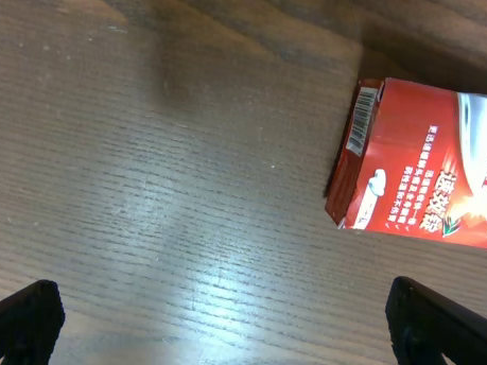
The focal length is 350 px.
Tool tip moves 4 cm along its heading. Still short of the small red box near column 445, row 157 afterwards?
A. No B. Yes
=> B
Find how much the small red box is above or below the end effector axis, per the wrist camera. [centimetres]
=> 1.3 cm up.
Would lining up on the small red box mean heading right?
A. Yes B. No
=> A
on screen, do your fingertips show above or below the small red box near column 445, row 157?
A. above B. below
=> B
